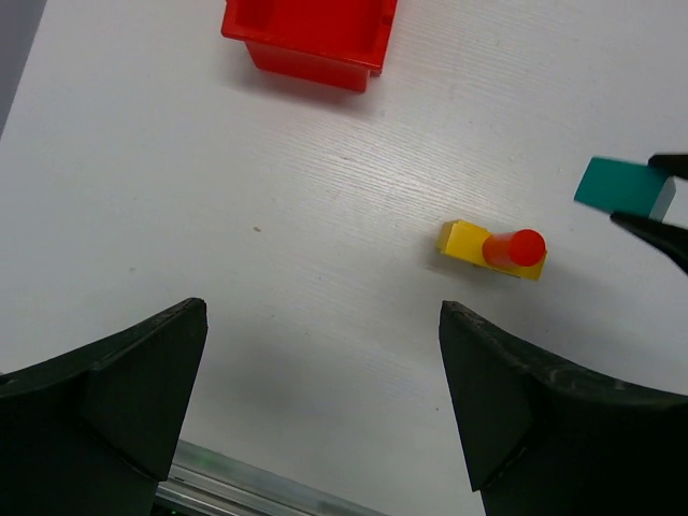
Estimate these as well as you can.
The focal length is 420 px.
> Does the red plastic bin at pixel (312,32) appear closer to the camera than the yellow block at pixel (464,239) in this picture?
nope
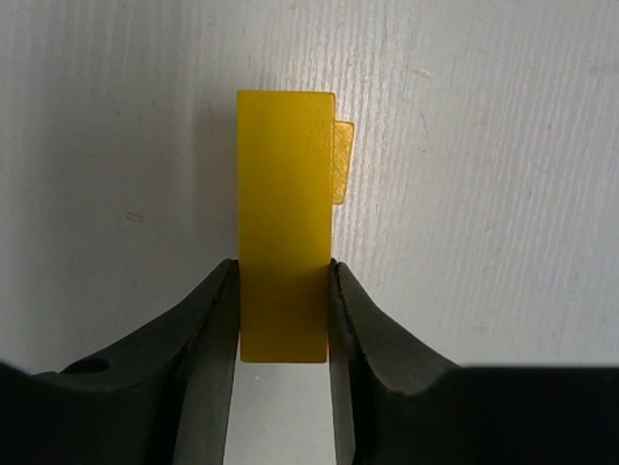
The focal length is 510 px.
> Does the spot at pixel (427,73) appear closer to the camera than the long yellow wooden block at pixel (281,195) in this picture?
nope
